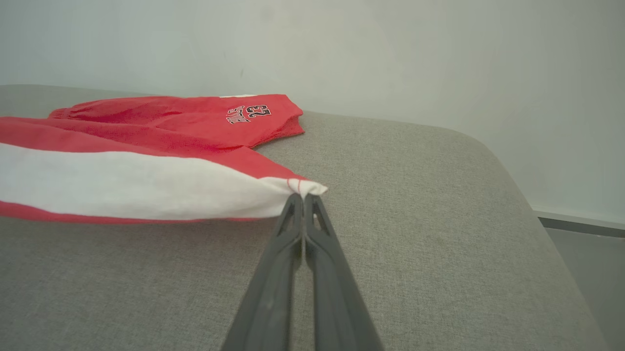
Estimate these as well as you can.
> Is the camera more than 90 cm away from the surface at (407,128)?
nope
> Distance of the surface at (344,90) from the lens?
51.2 cm
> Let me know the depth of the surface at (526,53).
41.5 cm
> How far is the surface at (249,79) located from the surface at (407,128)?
35.9 cm
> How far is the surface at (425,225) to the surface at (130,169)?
24.4 cm
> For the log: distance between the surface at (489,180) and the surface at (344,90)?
33.1 cm
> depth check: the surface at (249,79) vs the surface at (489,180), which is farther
the surface at (249,79)
